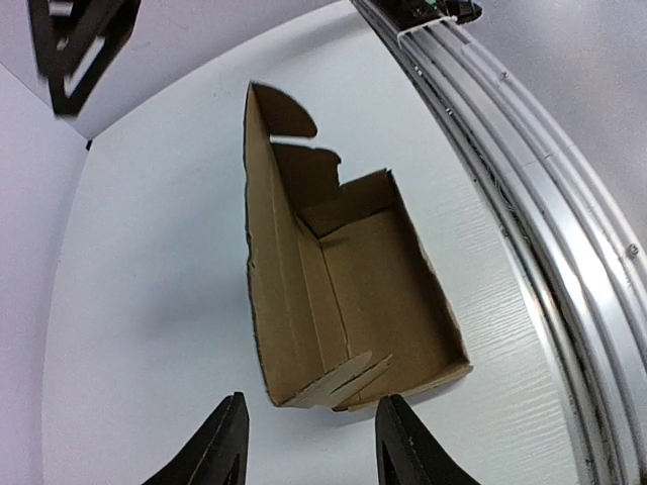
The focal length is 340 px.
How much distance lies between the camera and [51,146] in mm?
648

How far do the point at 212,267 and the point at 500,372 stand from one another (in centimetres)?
31.9

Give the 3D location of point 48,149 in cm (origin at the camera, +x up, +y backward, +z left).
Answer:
(21.0, -63.9, 63.8)

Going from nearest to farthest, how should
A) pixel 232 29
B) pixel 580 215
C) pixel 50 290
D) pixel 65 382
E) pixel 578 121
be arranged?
pixel 580 215
pixel 578 121
pixel 65 382
pixel 50 290
pixel 232 29

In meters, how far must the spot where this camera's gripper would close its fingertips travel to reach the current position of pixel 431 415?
0.19

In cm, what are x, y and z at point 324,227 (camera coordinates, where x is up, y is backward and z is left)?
(0.8, -33.3, -1.0)

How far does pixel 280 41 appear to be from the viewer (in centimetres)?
58.4

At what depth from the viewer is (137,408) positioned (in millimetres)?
342

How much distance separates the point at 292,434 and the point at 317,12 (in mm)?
706

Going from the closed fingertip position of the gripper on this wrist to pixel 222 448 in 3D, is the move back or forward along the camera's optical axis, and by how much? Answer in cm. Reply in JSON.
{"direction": "back", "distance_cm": 2.0}

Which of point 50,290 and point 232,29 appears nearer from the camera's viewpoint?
point 50,290

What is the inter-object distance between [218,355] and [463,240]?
0.874ft

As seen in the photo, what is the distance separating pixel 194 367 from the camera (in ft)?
1.11

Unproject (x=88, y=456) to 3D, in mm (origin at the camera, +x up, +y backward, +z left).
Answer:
(-302, -335, 310)

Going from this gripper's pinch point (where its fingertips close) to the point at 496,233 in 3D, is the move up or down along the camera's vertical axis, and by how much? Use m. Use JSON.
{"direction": "up", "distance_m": 0.055}

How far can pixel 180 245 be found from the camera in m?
0.43

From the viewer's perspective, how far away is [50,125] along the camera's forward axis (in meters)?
0.66

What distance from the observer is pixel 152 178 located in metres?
0.53

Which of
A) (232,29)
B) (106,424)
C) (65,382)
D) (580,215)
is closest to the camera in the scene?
(580,215)

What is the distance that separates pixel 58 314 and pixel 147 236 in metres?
0.26

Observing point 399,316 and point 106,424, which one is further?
point 106,424

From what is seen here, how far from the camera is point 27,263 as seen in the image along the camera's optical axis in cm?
52.0

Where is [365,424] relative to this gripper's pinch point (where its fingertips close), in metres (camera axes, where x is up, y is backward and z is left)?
(-0.103, -0.161, -0.043)

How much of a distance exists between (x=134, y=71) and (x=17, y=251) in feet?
1.56

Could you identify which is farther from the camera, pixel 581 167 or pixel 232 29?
pixel 232 29

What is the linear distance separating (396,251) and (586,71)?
13.49 inches

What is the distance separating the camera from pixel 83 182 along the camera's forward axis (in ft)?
2.19
